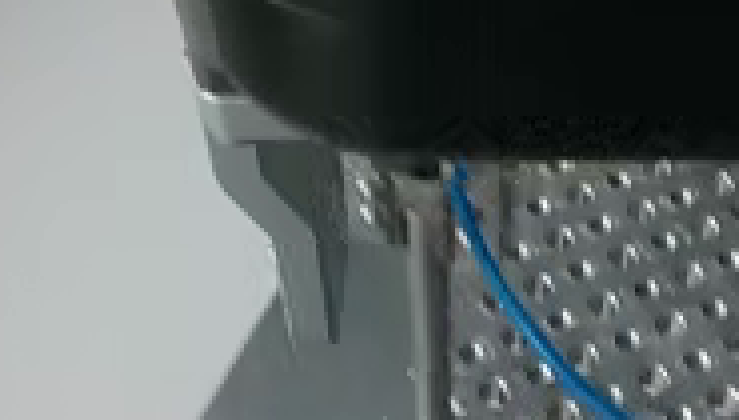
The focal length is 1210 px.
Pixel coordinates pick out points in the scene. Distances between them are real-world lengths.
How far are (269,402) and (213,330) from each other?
1.646 feet

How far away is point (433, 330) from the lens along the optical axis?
9.57 inches

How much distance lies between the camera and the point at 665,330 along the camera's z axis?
0.343 metres

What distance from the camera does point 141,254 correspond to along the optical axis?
2.867 feet

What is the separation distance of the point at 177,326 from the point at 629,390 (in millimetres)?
547

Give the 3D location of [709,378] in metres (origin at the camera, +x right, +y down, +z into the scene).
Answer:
(0.093, 0.046, 0.327)

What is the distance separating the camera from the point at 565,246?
36.6 centimetres

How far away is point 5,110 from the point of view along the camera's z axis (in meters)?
1.009

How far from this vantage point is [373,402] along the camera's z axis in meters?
0.330

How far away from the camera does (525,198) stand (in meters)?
0.378

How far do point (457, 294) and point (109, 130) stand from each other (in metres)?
0.683

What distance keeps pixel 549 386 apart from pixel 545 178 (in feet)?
0.262

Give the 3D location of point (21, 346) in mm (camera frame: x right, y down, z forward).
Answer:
(-238, 94, 855)

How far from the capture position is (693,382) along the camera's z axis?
1.071 feet

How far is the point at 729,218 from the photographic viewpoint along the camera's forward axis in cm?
36.6

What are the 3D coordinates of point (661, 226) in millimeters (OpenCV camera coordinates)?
(89, 5, 366)

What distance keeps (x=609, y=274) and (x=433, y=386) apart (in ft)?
0.375
